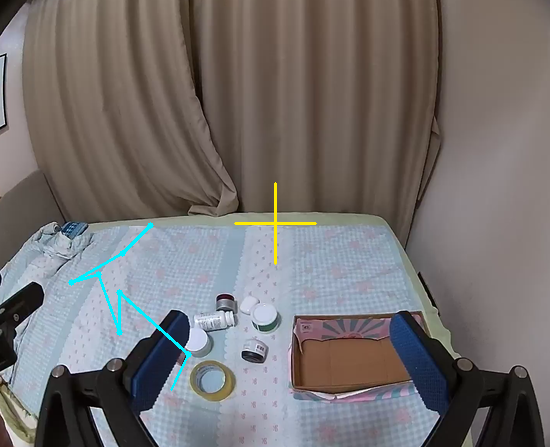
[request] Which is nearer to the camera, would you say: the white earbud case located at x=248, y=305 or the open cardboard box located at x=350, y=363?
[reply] open cardboard box
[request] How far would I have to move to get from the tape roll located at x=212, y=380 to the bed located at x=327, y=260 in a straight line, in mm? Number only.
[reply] 513
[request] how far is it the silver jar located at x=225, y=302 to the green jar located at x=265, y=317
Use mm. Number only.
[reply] 124
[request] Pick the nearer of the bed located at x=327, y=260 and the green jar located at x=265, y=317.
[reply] green jar
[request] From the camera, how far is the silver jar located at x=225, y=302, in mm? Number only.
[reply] 611
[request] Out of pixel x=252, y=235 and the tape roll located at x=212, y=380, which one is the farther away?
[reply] pixel x=252, y=235
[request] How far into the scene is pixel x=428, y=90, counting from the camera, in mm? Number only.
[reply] 667
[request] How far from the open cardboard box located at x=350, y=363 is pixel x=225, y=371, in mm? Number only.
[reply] 292
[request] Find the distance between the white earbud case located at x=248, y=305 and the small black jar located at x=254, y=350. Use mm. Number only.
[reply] 168
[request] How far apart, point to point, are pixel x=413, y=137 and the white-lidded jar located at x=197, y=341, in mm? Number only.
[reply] 1050
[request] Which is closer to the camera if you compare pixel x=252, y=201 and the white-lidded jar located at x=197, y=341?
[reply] white-lidded jar located at x=197, y=341
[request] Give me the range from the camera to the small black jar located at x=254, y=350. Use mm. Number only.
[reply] 481
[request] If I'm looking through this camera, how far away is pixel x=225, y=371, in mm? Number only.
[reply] 448
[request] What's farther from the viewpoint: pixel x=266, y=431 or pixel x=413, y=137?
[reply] pixel x=413, y=137
